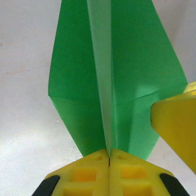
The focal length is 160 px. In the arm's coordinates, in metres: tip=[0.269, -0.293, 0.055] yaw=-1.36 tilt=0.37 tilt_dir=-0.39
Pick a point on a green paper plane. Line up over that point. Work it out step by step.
Green paper plane: at (115, 81)
Where the gripper would land: (102, 141)
Gap right in the picture ~ 0.010 m
Gap up in the picture ~ 0.043 m
Picture right, in the arm's axes = (cos(yaw), sin(yaw)) = (cos(-1.36), sin(-1.36)) = (0.209, -0.978)
Picture up, in the arm's axes = (-sin(yaw), cos(yaw)) = (0.978, 0.209)
Move = gap right * picture right + gap up * picture up = 0.010 * (0.209, -0.978) + 0.043 * (0.978, 0.209) = (0.044, -0.001) m
Goal = tip + move = (0.269, -0.293) + (0.044, -0.001) = (0.313, -0.294) m
Length of the move = sqrt(0.044**2 + (-0.001)**2) = 0.044 m
Lined up before moving (within 0.02 m)? 0.044 >= 0.02, so no
